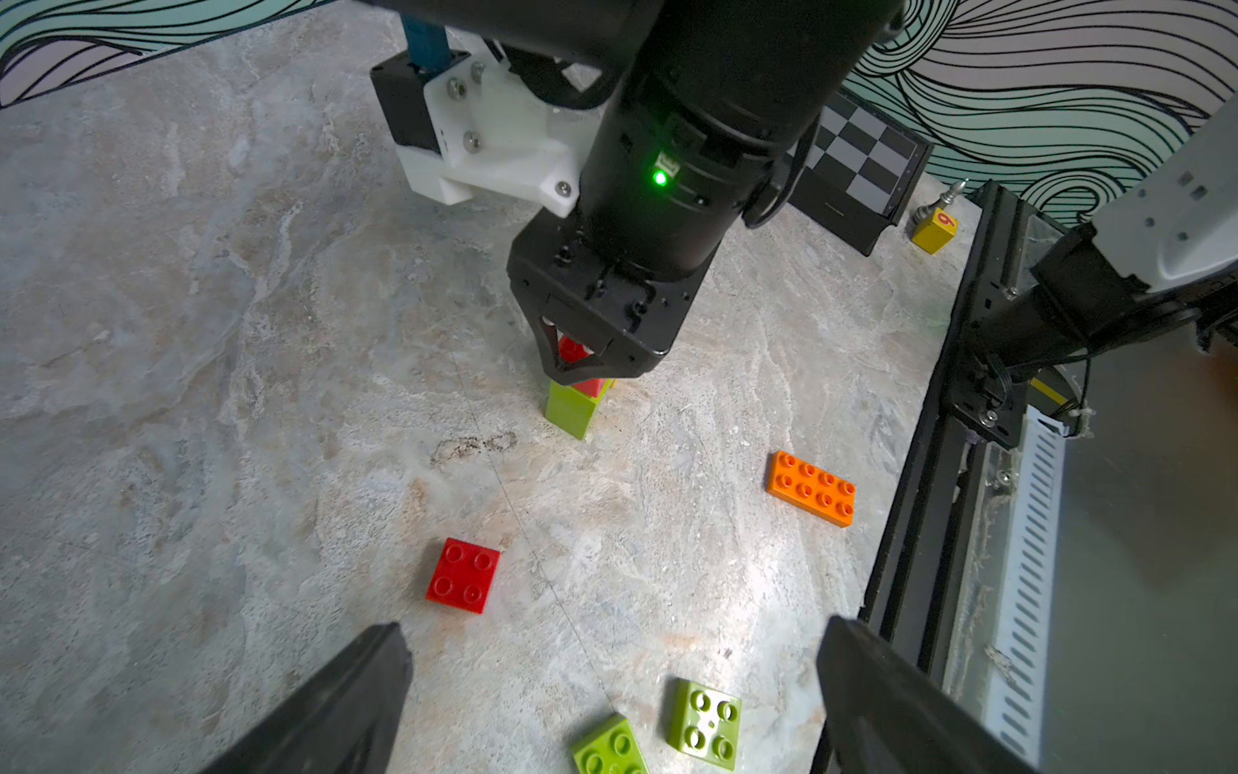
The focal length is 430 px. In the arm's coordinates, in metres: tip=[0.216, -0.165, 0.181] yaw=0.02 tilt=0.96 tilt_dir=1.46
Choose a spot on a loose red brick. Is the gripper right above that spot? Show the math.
Loose red brick: at (463, 576)
Spot straight below the gripper: (554, 639)
Error right in the picture ≈ -0.054 m
Error up in the picture ≈ 0.029 m
Picture right, in the arm's axes = (cos(yaw), sin(yaw)) = (cos(0.02), sin(0.02)) = (1.000, 0.020)
Picture up, in the arm's axes = (-sin(yaw), cos(yaw)) = (-0.020, 1.000)
Move = error right × picture right + error up × picture up = -0.054 × (1.000, 0.020) + 0.029 × (-0.020, 1.000) = (-0.055, 0.028) m
Goal = tip + move = (0.216, -0.165) + (-0.055, 0.028) = (0.161, -0.137) m
Distance to move = √((-0.055)² + 0.028²) = 0.062 m
Lined up (within 0.02 m)? 0.062 ≥ 0.02, so no
